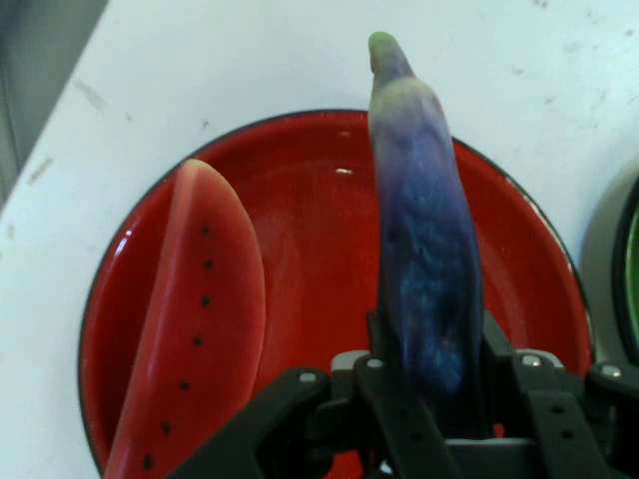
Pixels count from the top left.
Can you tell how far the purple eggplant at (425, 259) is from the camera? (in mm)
152 millimeters
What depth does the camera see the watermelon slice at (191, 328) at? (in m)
0.26 meters
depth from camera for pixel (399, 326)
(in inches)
6 inches
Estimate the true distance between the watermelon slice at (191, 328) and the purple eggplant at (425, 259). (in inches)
5 inches
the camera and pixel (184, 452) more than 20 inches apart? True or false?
false
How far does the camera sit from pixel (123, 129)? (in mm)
360 millimeters
